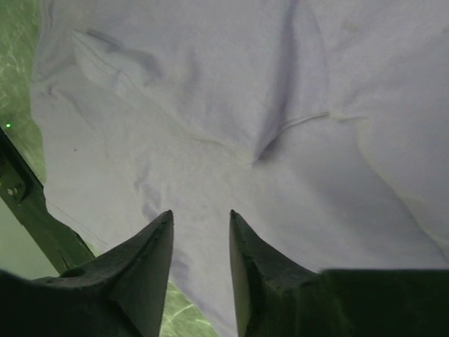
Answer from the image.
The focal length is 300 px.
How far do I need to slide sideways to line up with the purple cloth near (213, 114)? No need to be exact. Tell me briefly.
6 mm to the right, roughly.

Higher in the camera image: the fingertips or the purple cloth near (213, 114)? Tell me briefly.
In the camera image, the purple cloth near (213, 114) appears higher than the fingertips.

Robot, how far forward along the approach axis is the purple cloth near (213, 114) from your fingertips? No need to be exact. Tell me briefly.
75 mm or so.

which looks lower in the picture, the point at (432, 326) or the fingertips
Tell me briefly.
The point at (432, 326) is lower in the picture.

